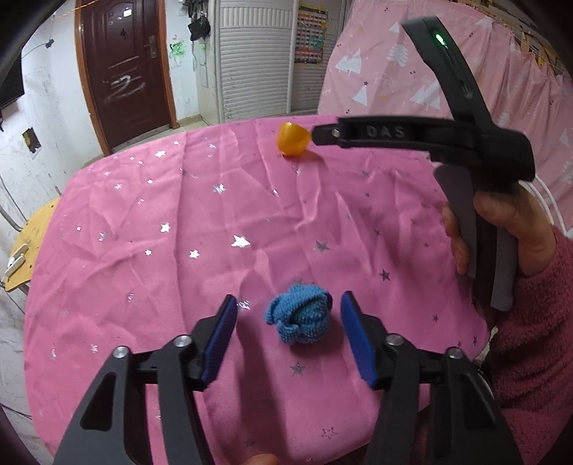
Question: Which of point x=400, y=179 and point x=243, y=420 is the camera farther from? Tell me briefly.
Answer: Measured from the camera, the farther of point x=400, y=179 and point x=243, y=420 is point x=400, y=179.

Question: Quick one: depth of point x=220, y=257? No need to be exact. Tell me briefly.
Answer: Point x=220, y=257 has a depth from the camera of 0.16m.

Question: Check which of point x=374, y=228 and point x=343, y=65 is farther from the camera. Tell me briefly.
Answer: Between point x=343, y=65 and point x=374, y=228, the one that lies farther from the camera is point x=343, y=65.

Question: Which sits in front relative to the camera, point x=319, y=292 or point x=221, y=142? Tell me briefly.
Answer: Of the two, point x=319, y=292 and point x=221, y=142, the one nearest the camera is point x=319, y=292.

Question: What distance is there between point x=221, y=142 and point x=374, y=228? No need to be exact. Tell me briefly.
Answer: Straight-line distance, point x=221, y=142 to point x=374, y=228: 0.22m.

